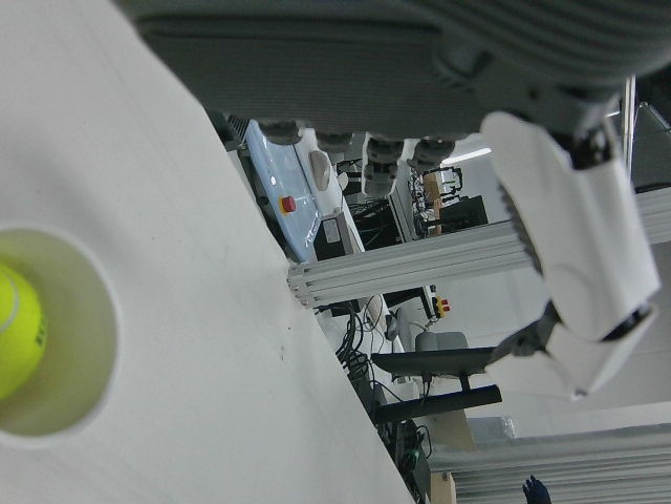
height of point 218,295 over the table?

0.0 cm

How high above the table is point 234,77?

23.0 cm

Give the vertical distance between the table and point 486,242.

27.7 cm

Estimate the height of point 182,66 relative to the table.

22.2 cm

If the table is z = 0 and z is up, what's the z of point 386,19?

26.0 cm

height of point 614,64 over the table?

28.8 cm

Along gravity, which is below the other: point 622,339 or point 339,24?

point 339,24

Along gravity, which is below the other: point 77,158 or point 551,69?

point 77,158

